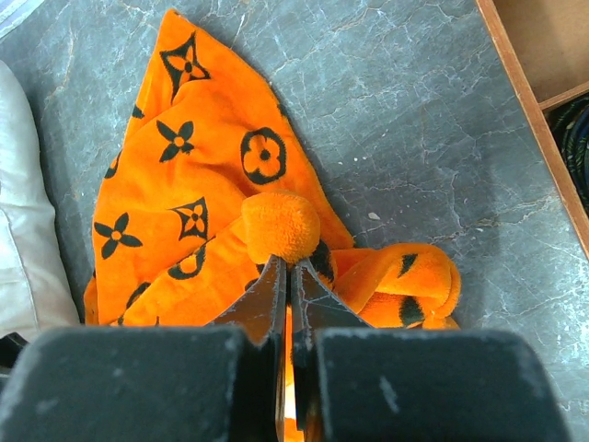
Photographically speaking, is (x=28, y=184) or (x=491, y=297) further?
(x=28, y=184)

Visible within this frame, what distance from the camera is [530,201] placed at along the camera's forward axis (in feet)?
0.732

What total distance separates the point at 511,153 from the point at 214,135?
0.232 metres

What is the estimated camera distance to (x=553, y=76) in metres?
0.205

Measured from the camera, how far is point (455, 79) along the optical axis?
234 mm

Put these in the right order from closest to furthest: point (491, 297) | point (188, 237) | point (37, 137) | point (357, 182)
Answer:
point (491, 297)
point (357, 182)
point (188, 237)
point (37, 137)

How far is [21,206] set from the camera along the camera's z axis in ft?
1.620

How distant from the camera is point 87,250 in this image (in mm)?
532

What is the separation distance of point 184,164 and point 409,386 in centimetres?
33.4

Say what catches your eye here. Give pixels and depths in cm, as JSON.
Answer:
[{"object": "orange fabric", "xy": [203, 184], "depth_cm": 33.2}]

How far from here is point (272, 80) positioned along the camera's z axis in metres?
0.309

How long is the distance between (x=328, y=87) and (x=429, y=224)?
131 millimetres

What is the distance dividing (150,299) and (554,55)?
1.252 feet

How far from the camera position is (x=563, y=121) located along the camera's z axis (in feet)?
0.601

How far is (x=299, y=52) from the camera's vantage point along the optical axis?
29.1 centimetres

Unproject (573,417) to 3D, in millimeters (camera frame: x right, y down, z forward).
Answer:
(181, 126, 231)

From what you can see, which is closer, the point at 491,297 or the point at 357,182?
the point at 491,297

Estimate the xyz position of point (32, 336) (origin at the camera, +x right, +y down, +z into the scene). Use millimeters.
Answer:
(-351, 153, 476)
